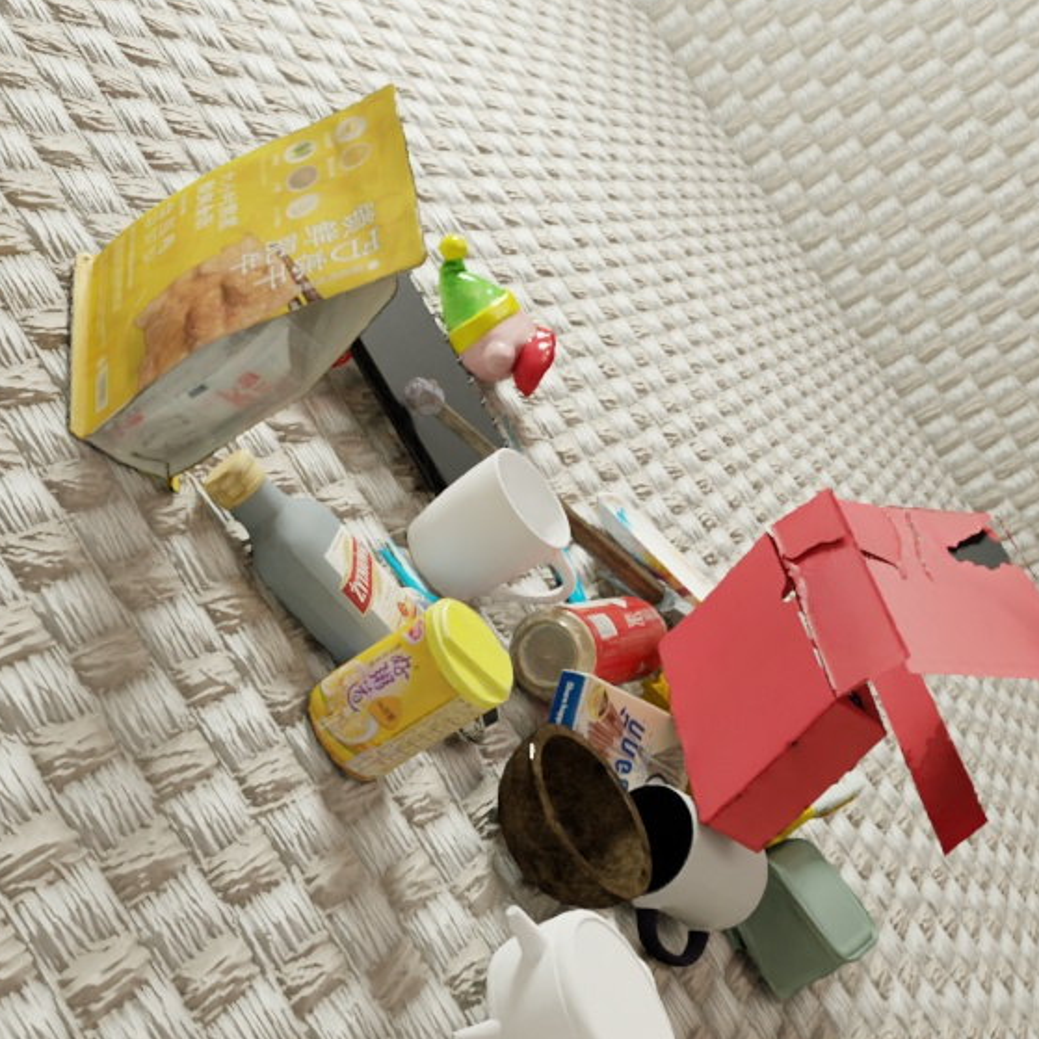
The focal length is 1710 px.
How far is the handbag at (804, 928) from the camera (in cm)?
129.4
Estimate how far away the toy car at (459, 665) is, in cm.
109.4
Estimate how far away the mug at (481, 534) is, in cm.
119.5
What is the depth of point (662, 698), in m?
1.34
